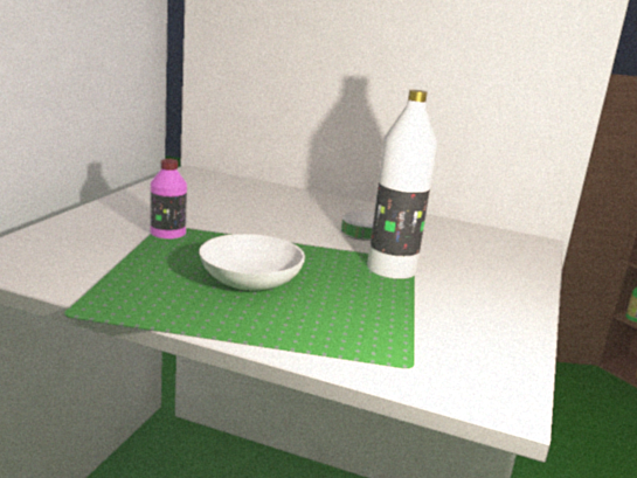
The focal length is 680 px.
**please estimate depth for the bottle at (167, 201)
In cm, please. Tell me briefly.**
It's 120 cm away.

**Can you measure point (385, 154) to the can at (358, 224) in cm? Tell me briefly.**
Looks like 23 cm.

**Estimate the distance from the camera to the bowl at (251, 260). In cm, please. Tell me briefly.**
Roughly 114 cm from the viewpoint.

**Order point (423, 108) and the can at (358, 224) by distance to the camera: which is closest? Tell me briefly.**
I'd say point (423, 108).

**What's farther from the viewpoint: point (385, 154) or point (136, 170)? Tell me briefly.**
I think point (136, 170).

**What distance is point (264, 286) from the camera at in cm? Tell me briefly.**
103 cm or so.

